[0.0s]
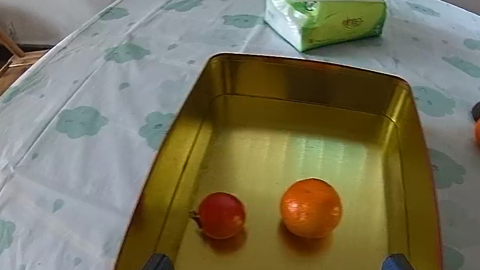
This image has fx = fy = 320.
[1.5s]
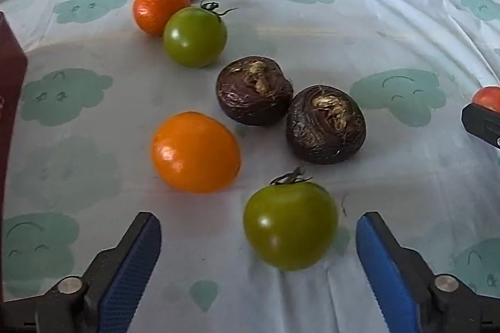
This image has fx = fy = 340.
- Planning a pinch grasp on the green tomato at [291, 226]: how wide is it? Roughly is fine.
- 4 centimeters
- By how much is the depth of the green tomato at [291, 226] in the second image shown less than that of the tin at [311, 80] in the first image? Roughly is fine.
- 16 centimeters
